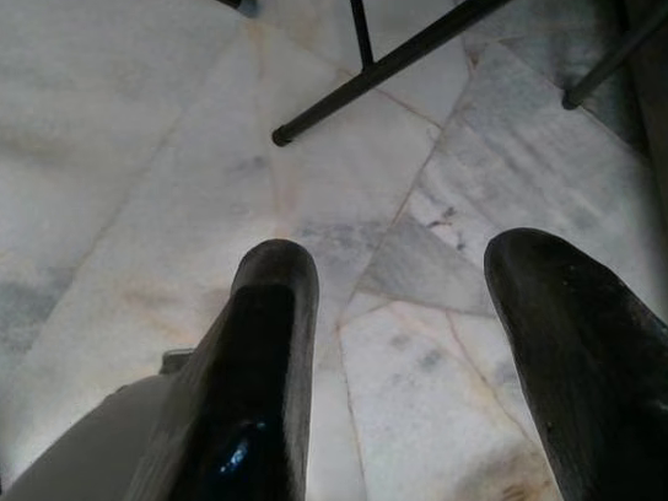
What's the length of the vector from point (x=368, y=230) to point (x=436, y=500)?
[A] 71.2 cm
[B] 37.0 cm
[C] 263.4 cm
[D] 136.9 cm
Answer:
B
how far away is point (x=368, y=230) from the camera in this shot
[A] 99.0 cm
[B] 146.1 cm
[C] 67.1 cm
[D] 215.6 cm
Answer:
C
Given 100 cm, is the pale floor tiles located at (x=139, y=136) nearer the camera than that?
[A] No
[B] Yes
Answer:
B
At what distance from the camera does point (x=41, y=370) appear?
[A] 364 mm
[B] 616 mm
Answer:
B
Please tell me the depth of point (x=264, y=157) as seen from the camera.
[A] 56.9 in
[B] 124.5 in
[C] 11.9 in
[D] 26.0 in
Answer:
D
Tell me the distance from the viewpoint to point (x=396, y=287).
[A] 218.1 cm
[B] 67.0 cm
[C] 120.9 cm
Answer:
B
